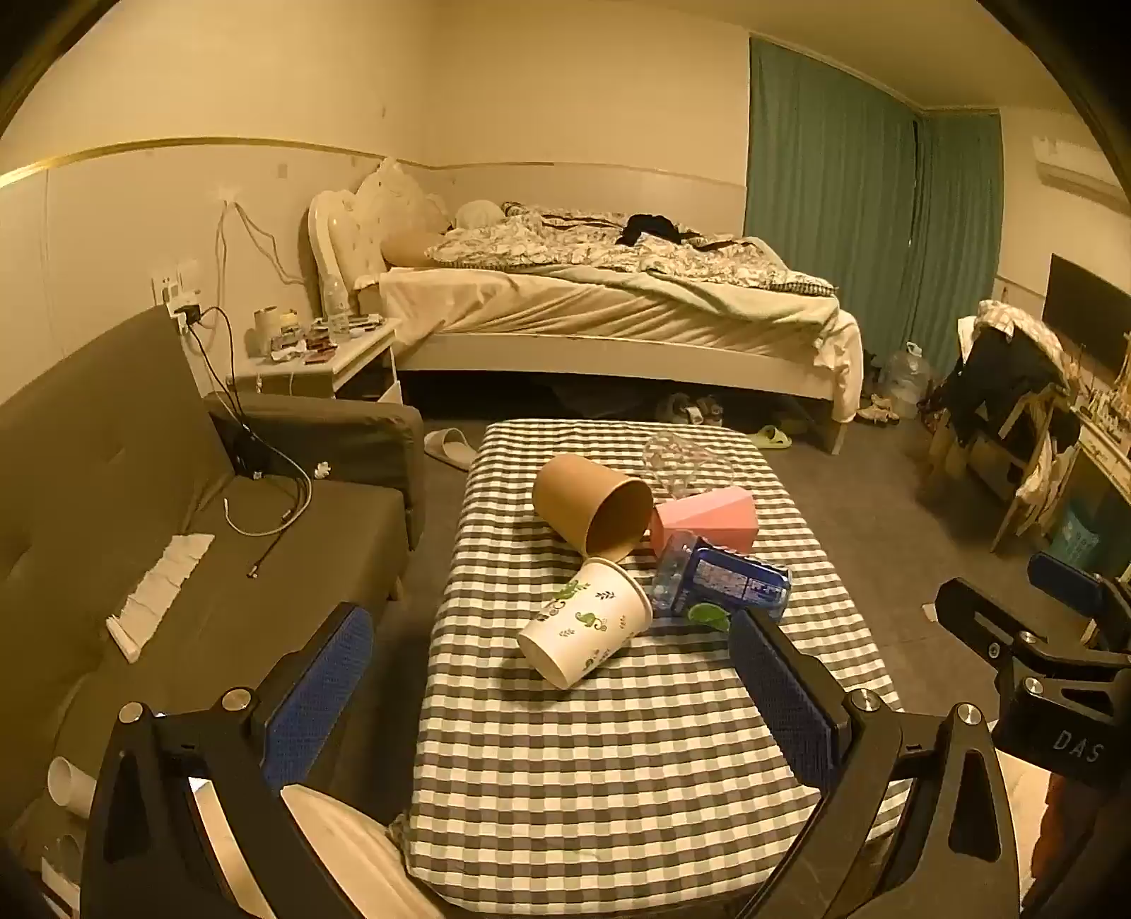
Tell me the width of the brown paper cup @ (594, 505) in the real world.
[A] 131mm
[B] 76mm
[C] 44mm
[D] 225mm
[B] 76mm
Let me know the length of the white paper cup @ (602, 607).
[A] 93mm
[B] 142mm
[A] 93mm
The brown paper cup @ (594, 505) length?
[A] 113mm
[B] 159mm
[A] 113mm
